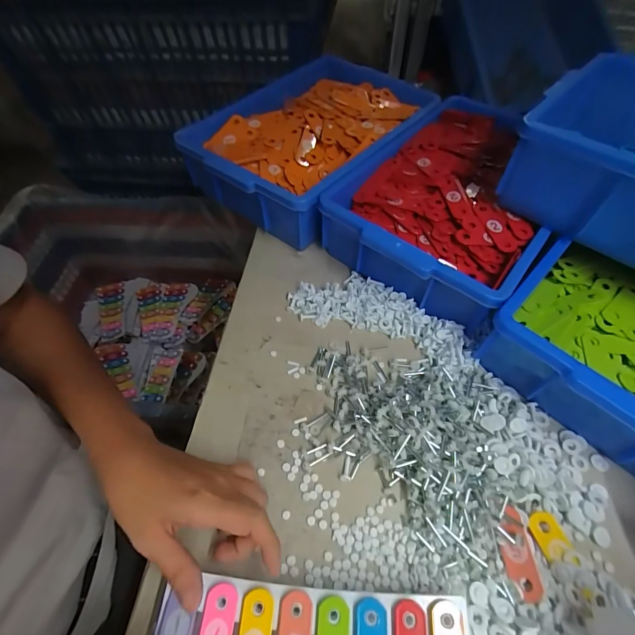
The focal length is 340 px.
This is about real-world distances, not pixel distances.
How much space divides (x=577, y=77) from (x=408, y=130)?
198 mm

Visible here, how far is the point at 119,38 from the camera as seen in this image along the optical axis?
76.4 centimetres

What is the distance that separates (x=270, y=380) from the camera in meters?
0.39

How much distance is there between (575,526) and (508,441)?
0.282 ft

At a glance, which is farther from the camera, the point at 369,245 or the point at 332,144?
the point at 332,144

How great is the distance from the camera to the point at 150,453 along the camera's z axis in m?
0.28

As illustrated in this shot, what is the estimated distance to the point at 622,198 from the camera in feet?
1.05

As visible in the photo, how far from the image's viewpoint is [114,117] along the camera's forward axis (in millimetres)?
928

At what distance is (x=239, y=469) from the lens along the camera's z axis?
31.3 centimetres

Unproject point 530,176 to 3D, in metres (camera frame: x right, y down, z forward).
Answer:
(0.225, -0.148, 0.361)

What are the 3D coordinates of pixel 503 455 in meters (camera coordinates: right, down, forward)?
(0.178, 0.133, 0.327)

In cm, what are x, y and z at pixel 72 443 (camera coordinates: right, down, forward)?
(-23.2, 11.9, 32.3)

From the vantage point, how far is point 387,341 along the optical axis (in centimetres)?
41.8

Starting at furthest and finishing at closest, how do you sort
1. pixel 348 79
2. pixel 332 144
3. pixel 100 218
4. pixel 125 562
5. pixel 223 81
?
1. pixel 100 218
2. pixel 223 81
3. pixel 348 79
4. pixel 332 144
5. pixel 125 562

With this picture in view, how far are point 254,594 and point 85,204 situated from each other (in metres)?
1.11

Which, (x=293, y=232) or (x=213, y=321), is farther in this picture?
(x=213, y=321)

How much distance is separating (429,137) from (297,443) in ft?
1.49

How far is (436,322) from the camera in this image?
412 mm

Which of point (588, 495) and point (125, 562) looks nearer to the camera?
point (588, 495)

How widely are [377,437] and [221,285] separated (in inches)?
38.05

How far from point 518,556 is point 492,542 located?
0.02 m

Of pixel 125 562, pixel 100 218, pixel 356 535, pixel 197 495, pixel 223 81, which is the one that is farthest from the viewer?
pixel 100 218

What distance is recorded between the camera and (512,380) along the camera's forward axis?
377 millimetres
